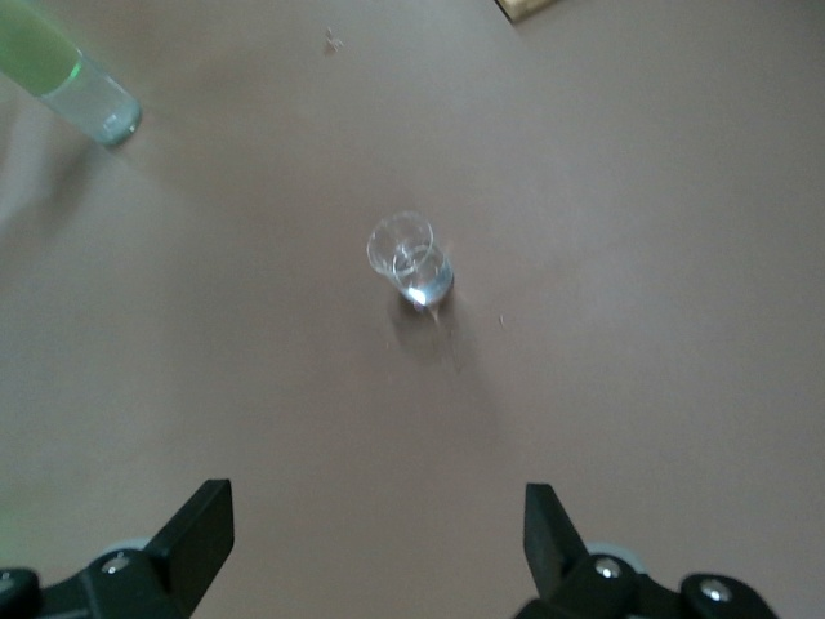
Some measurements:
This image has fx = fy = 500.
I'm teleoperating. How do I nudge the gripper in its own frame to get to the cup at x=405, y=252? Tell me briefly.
0.5 centimetres right, 7.9 centimetres up and 25.7 centimetres forward in the gripper frame.
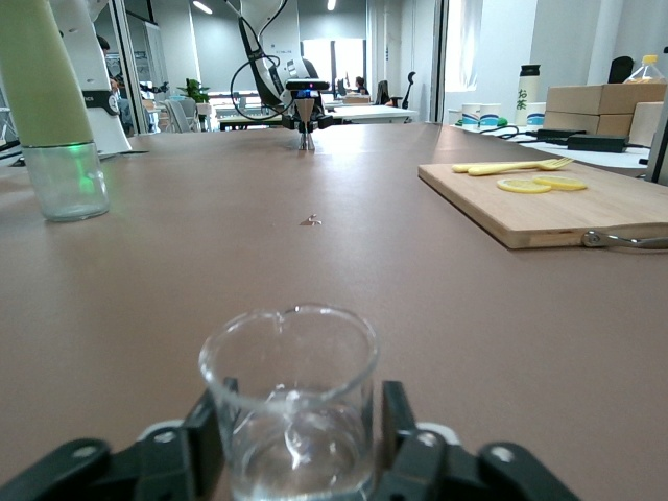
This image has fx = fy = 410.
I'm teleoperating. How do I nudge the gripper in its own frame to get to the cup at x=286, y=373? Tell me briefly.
1.1 centimetres left, 0.6 centimetres up and 1.3 centimetres forward in the gripper frame.
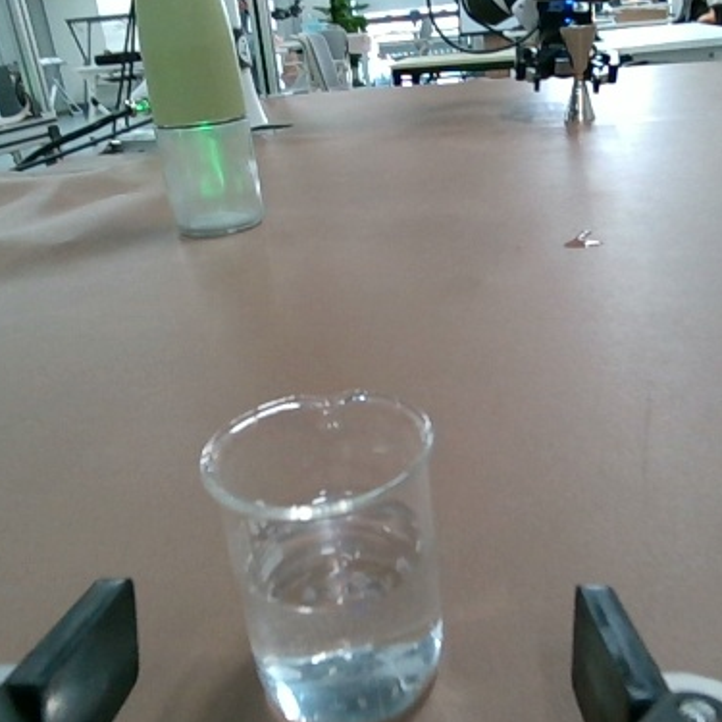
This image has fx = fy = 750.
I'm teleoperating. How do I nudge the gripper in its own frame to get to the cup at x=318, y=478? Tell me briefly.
1.2 centimetres left, 2.0 centimetres up and 2.4 centimetres forward in the gripper frame.
